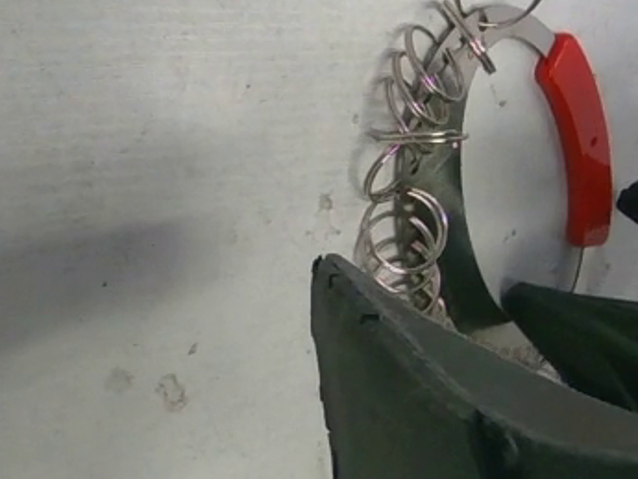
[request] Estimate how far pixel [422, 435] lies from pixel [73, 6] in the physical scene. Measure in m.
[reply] Estimated: 0.108 meters.
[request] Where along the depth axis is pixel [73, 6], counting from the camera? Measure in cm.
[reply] Its depth is about 15.1 centimeters.
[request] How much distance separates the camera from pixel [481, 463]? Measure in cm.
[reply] Its depth is about 7.3 centimeters.
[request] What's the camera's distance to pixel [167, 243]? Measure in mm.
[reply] Roughly 184 millimeters from the viewpoint.
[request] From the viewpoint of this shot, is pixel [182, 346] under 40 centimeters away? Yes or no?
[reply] yes
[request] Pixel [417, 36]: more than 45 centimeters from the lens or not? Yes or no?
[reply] no
